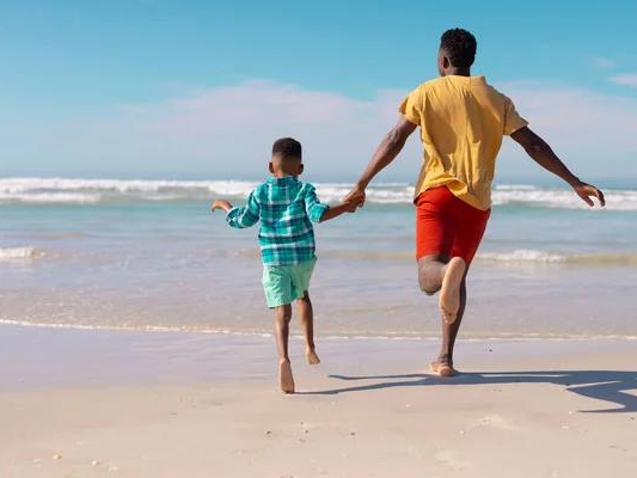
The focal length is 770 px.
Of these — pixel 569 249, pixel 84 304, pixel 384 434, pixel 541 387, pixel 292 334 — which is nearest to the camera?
pixel 384 434

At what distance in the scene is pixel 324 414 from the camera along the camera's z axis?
149 inches

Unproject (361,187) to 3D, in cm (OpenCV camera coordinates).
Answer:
(23, -28, 413)

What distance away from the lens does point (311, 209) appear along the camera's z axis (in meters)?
4.21

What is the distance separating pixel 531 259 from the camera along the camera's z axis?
11.0 metres

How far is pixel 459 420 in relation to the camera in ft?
11.9

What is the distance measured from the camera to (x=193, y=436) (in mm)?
3354

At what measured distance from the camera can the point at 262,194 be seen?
14.3 ft

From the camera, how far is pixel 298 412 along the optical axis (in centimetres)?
380

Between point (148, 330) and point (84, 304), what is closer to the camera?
point (148, 330)

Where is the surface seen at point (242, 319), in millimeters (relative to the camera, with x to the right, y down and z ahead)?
(-667, 704, 6686)

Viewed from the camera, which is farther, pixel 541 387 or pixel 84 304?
pixel 84 304

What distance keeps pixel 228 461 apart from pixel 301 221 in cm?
166

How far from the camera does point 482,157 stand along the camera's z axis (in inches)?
159

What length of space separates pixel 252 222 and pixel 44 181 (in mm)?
35908

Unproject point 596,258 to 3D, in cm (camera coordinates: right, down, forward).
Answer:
(403, 29, 1104)

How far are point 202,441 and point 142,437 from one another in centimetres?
27

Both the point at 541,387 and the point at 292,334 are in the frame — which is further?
the point at 292,334

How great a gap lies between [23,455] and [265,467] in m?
1.00

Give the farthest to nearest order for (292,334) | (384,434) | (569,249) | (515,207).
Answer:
(515,207) > (569,249) > (292,334) > (384,434)

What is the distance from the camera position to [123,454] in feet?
10.2

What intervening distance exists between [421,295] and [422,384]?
3.57m

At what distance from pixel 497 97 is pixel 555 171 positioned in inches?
20.8
